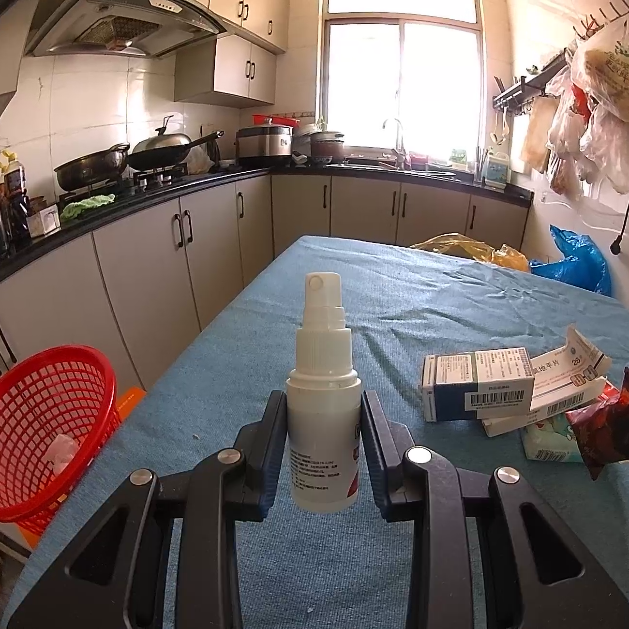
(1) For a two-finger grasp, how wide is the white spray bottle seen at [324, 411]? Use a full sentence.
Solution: Measured across, the white spray bottle seen at [324, 411] comes to 1.1 inches.
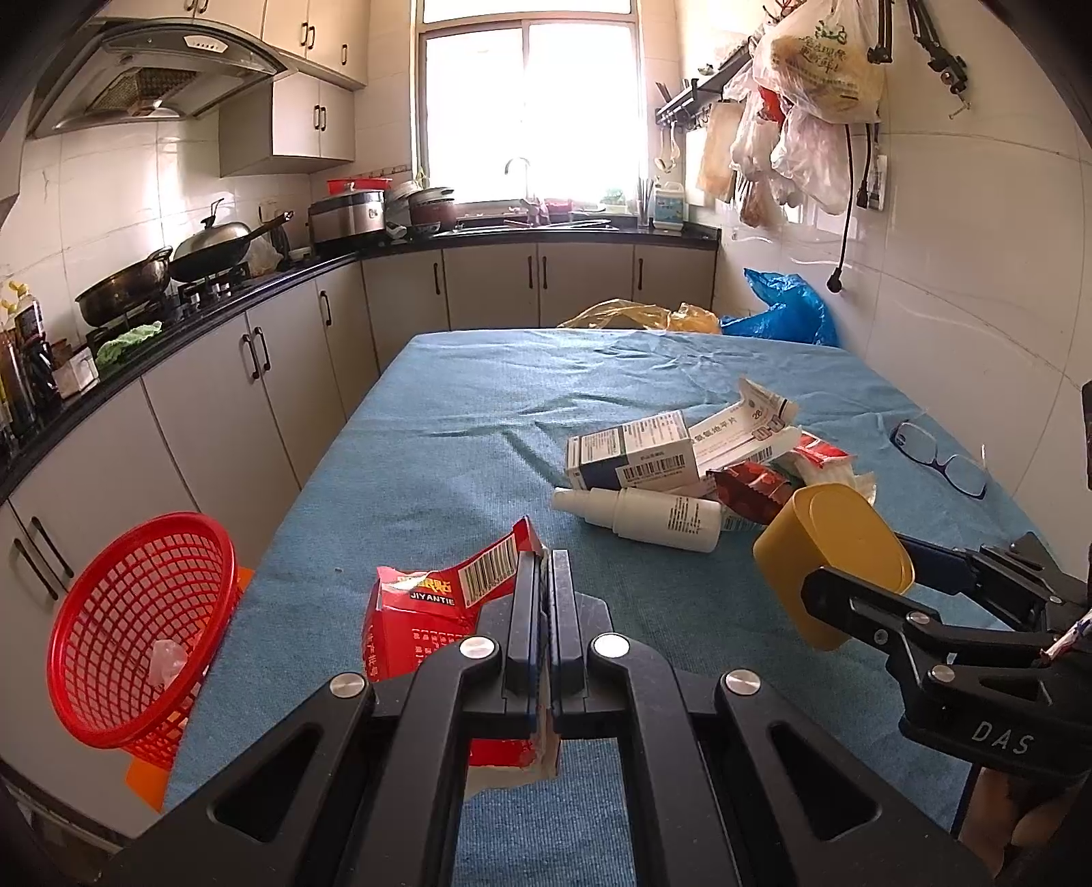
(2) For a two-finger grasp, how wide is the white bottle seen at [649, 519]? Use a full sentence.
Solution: Measured across, the white bottle seen at [649, 519] comes to 1.1 inches.
